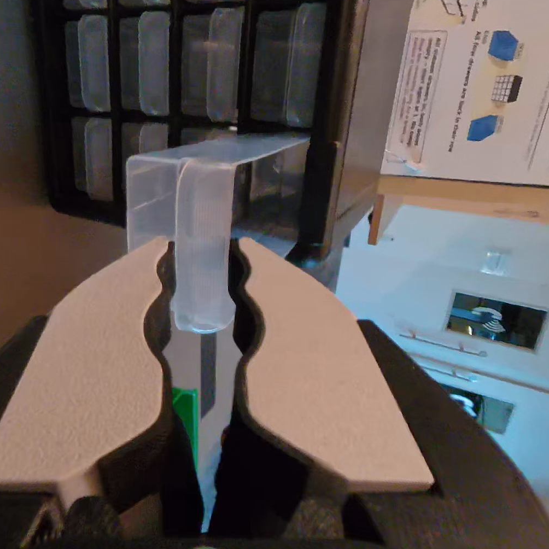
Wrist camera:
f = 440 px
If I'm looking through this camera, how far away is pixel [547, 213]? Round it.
464 centimeters
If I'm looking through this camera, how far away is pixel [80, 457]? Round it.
6 centimeters
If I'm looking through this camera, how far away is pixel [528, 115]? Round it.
48 centimeters
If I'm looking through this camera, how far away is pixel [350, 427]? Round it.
7 centimeters
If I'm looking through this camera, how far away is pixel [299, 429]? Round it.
7 centimeters
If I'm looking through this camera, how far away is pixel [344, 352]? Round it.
9 centimeters
